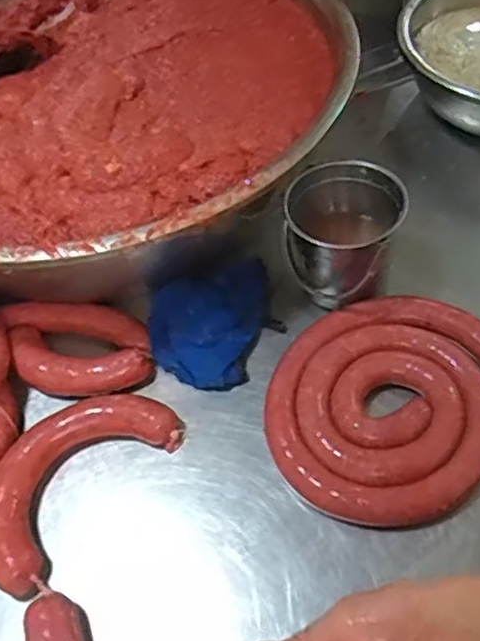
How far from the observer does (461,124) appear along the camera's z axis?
0.891 meters

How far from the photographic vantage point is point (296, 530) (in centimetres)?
62.7

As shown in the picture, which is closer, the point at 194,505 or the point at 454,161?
the point at 194,505

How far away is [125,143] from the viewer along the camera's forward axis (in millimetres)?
726

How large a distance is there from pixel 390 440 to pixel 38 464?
13.22 inches

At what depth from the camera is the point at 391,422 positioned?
0.639 meters

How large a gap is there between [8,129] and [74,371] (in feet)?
0.959

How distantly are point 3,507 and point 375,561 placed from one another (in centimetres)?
34.6

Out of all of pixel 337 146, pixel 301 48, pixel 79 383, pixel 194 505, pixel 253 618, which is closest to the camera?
pixel 253 618

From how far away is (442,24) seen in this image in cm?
93.1

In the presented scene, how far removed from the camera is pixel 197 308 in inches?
28.44

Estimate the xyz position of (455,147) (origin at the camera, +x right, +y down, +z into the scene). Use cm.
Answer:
(30.8, -24.7, 89.1)

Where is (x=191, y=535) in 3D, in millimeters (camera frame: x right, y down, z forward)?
(-43, 204, 647)

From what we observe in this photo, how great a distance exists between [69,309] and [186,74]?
0.323m

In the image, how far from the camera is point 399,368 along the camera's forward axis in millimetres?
670

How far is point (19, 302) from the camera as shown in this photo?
0.794 metres

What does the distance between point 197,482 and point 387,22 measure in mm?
717

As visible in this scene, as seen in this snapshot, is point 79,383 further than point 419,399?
Yes

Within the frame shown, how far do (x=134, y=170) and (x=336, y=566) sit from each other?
44.4 centimetres

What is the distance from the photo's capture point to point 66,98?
78.9 cm

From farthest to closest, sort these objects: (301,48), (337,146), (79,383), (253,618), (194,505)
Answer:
(337,146) > (301,48) > (79,383) > (194,505) > (253,618)

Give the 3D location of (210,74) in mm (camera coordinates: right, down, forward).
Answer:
(-36, -310, 817)
